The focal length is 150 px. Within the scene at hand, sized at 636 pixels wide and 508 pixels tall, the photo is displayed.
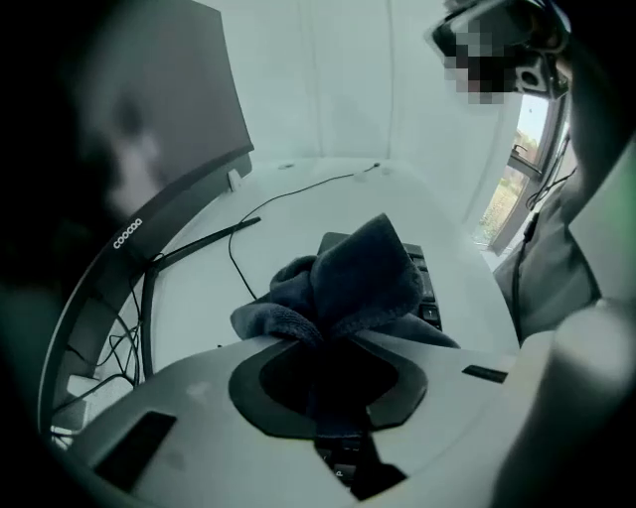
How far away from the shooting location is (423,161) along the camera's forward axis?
19.65 inches

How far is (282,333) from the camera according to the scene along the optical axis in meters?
0.084

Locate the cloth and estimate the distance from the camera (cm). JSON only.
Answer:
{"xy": [348, 278], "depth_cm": 9.8}

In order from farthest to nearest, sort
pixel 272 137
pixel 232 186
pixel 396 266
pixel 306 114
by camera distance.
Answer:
1. pixel 272 137
2. pixel 306 114
3. pixel 232 186
4. pixel 396 266

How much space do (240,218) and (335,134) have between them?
517 mm

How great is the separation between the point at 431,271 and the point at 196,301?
30.5cm

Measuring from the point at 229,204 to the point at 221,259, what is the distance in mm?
198

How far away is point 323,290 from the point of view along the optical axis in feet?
0.338

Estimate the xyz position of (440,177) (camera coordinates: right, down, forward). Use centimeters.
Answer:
(54.1, -34.2, 52.0)

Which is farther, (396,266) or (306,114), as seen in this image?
(306,114)

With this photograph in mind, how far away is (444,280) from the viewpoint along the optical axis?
155 millimetres

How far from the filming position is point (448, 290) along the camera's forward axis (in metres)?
0.145

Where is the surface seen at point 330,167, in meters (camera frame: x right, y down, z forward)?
(0.036, -0.291, 0.464)

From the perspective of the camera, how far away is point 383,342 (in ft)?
0.252

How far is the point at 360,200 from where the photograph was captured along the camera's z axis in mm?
293

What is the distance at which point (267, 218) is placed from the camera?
271mm

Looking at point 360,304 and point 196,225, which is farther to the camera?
point 196,225
